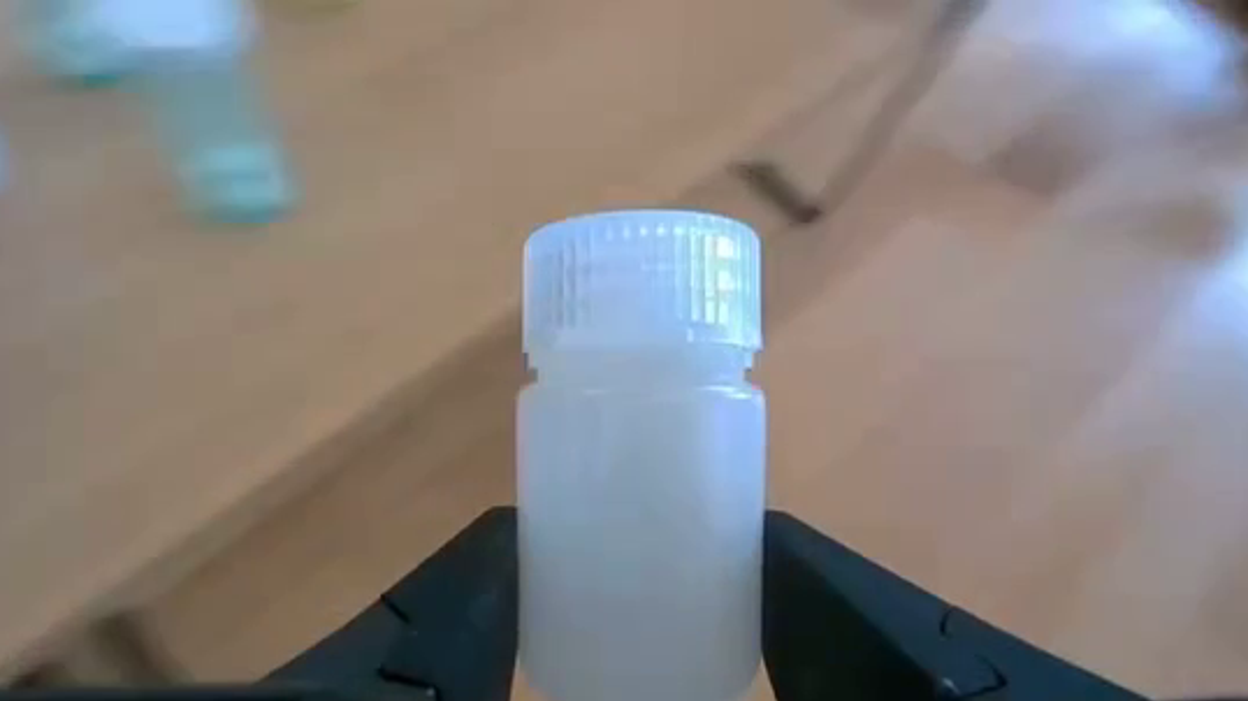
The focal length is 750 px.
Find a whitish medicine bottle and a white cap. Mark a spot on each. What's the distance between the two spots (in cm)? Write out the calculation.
Whitish medicine bottle: at (641, 402), depth: about 8.7 cm
White cap: at (641, 277), depth: about 8.8 cm
Difference in the image plane: about 1.5 cm
Depth difference = 8.8 - 8.7 = 0.1 cm
Straight-line distance = sqrt(difference in the image plane^2 + depth difference^2) = sqrt(1.5^2 + 0.1^2) = 1.5 cm
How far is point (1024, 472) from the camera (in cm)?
38.0
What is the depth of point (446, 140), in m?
0.224
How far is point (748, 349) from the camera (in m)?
0.094
